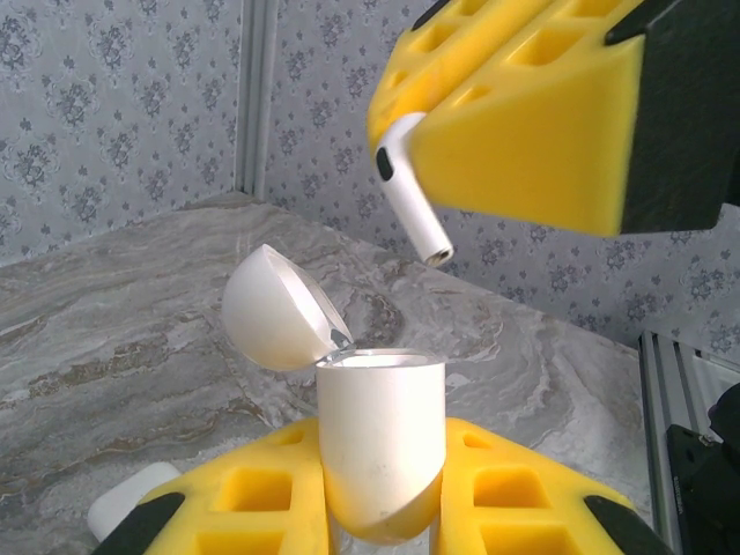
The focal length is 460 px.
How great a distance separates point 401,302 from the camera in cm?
61.3

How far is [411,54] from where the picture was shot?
10.5 cm

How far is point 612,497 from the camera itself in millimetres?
61

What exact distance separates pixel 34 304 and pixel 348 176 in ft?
1.627

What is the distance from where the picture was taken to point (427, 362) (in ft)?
0.236

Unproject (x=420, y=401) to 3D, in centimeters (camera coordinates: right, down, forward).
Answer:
(0.7, 1.8, 6.7)

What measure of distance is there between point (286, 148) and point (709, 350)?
756 millimetres

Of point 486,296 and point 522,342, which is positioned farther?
point 486,296

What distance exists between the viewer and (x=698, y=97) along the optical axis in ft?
0.251

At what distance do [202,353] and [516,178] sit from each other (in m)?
0.434

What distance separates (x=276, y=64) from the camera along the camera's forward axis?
77.4cm

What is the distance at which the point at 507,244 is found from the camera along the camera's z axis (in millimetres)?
722

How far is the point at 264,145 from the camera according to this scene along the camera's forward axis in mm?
843

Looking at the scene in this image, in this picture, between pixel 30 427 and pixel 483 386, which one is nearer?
pixel 30 427

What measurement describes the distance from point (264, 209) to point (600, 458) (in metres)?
0.610

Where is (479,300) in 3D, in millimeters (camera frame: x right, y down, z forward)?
(150, 32, 657)

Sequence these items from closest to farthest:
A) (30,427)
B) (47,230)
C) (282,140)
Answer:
1. (30,427)
2. (47,230)
3. (282,140)
